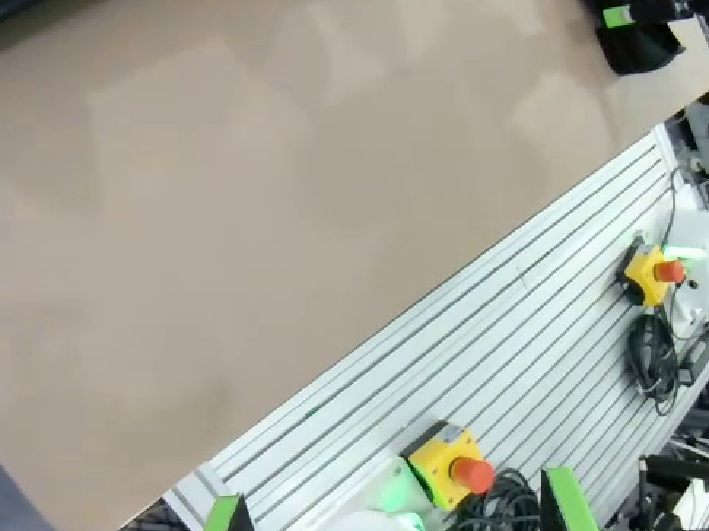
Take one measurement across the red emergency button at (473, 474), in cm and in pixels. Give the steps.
Real span ≈ 5.0 cm
Endpoints: (451, 467), (492, 481)
Span in the image = sqrt((492 - 451)^2 + (481 - 467)^2) = 43 px
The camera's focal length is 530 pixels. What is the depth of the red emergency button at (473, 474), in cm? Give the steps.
Depth = focal length * real span / span in the image = 530 * 5.0 / 43 = 61.6 cm
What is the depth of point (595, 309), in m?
0.816
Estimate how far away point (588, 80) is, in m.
0.579
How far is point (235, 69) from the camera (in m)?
0.363
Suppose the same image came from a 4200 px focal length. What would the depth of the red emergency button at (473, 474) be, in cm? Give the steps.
Depth = focal length * real span / span in the image = 4200 * 5.0 / 43 = 488.4 cm
